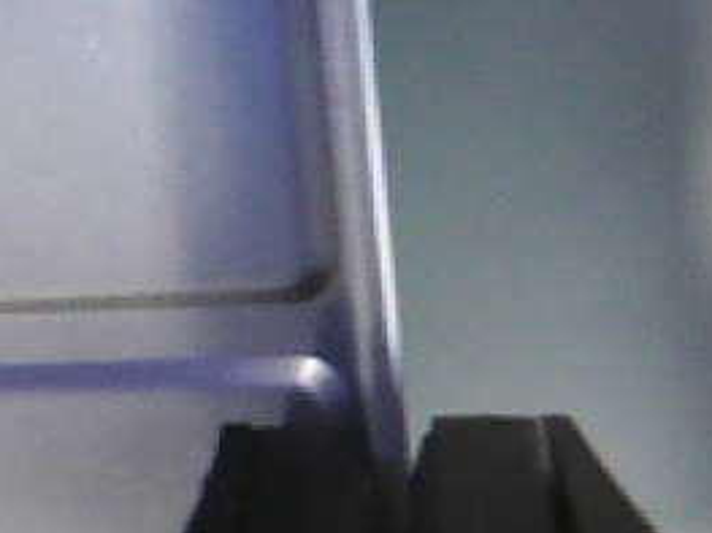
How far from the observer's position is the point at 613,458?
0.590 ft

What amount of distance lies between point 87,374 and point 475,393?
64mm

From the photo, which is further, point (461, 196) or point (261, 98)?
point (461, 196)

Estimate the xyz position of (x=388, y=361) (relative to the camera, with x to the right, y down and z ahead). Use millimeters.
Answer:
(3, 9, 123)

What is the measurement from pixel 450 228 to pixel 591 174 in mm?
20

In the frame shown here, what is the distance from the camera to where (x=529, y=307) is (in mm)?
177

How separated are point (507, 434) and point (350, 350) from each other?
0.021 m

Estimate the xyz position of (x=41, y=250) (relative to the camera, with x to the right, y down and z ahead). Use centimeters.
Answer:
(-3.0, -0.2, 12.8)

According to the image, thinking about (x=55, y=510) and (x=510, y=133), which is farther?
(x=510, y=133)

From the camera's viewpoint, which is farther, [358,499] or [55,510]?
[55,510]

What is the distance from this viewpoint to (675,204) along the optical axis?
0.173 metres

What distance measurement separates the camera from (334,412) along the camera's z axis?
0.126 meters

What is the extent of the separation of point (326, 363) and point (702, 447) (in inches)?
2.92

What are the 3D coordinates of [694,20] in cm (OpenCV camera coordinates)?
(4.3, -3.1, 16.7)

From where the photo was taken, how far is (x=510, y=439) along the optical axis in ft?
0.353

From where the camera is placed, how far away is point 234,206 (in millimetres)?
127

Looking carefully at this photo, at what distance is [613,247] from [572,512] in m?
0.083

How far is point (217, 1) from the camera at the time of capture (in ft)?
0.417

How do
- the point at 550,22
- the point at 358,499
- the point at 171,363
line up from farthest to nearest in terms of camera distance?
the point at 550,22, the point at 171,363, the point at 358,499

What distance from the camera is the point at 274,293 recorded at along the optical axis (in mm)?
127

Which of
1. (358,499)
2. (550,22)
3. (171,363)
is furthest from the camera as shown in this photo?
(550,22)

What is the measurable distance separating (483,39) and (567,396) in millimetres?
49

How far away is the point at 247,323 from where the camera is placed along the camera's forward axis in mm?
128
